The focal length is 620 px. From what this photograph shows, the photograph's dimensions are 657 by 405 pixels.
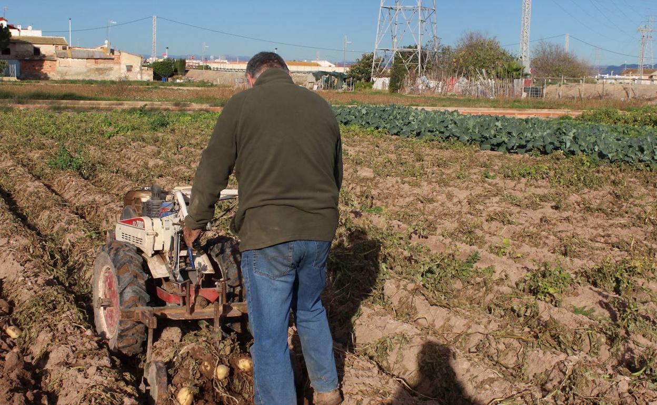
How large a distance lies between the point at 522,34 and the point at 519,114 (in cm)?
3080

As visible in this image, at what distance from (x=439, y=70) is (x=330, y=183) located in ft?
154

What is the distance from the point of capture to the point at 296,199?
327cm

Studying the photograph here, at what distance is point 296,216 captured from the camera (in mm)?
3285

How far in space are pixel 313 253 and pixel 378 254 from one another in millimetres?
3343

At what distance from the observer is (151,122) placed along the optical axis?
1772cm

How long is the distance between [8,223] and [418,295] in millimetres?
5099

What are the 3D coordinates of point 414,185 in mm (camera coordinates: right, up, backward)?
(1415, 281, -10125)

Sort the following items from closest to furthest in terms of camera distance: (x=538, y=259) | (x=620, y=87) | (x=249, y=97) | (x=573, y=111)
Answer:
(x=249, y=97) → (x=538, y=259) → (x=573, y=111) → (x=620, y=87)

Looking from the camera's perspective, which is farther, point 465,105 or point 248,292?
point 465,105

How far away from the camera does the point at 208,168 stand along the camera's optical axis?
10.9 feet

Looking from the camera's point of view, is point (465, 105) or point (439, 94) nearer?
point (465, 105)

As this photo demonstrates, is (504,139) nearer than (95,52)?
Yes

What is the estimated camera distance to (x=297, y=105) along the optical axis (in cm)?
327

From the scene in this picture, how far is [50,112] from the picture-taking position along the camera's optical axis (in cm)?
2208

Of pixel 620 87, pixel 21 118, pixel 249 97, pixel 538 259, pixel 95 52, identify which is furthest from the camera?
pixel 95 52

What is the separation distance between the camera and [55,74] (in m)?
59.4

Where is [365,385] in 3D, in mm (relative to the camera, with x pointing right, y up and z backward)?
(251, -1257, -4230)

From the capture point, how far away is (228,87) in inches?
1730

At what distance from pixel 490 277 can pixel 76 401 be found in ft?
12.9

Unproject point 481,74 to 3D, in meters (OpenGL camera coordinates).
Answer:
(13.12, 11.00, -52.84)

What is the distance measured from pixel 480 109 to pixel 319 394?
27.3m

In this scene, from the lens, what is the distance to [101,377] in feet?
13.1
